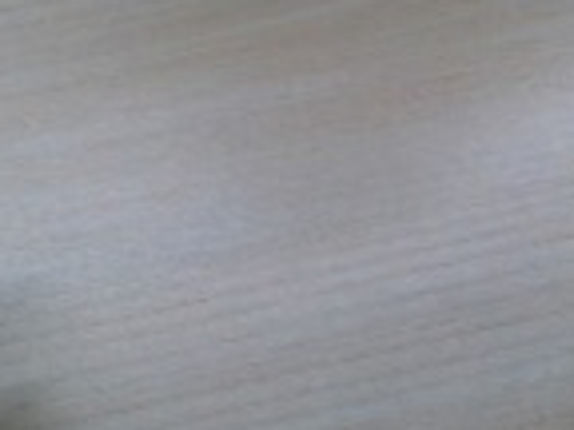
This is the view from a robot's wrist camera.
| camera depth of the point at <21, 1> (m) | 0.130 |
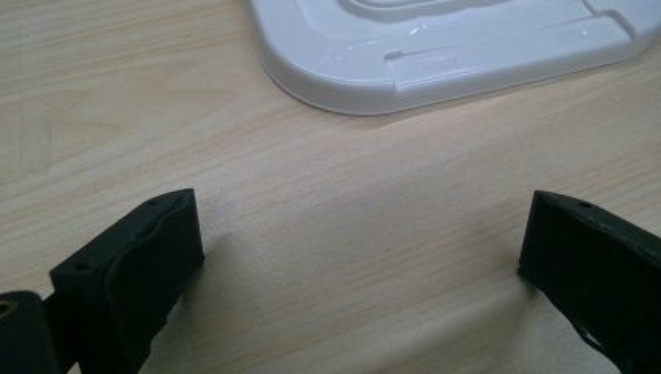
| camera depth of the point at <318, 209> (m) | 0.106 |
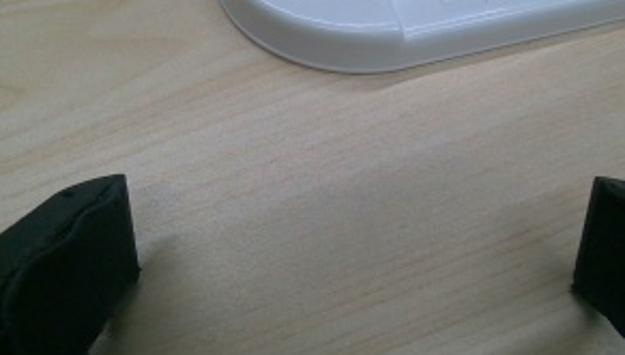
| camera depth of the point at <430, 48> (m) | 0.117 |
